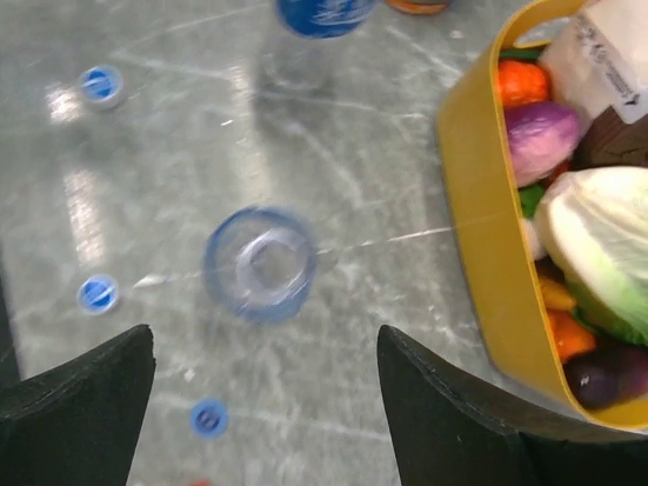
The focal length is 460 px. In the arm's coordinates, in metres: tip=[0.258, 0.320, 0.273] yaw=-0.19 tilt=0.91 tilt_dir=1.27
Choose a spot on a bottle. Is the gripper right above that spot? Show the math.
Bottle: pixel (307, 65)
Spot straight below the gripper: (235, 309)
Error right in the image ≈ 0.063 m
Error up in the image ≈ 0.218 m
Image right, in the arm's axes = (cos(yaw), sin(yaw)) = (cos(-0.19), sin(-0.19)) = (0.982, -0.189)
Image up, in the arm's axes = (-sin(yaw), cos(yaw)) = (0.189, 0.982)
Move = error right · image right + error up · image up = 0.063 · (0.982, -0.189) + 0.218 · (0.189, 0.982) = (0.103, 0.202) m
New position = tip + move = (0.258, 0.320) + (0.103, 0.202) = (0.361, 0.522) m
Distance to move = √(0.103² + 0.202²) = 0.227 m
Lined up (within 0.02 m)? 0.227 ≥ 0.02, so no
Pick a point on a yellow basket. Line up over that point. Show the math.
Yellow basket: pixel (481, 188)
Spot straight below the gripper: (235, 309)
Error right in the image ≈ 0.183 m
Error up in the image ≈ 0.094 m
Image right, in the arm's axes = (cos(yaw), sin(yaw)) = (cos(-0.19), sin(-0.19)) = (0.982, -0.189)
Image up, in the arm's axes = (-sin(yaw), cos(yaw)) = (0.189, 0.982)
Move = error right · image right + error up · image up = 0.183 · (0.982, -0.189) + 0.094 · (0.189, 0.982) = (0.197, 0.058) m
New position = tip + move = (0.258, 0.320) + (0.197, 0.058) = (0.455, 0.378) m
Distance to move = √(0.197² + 0.058²) = 0.205 m
Already lined up (within 0.02 m)? 0.205 ≥ 0.02, so no
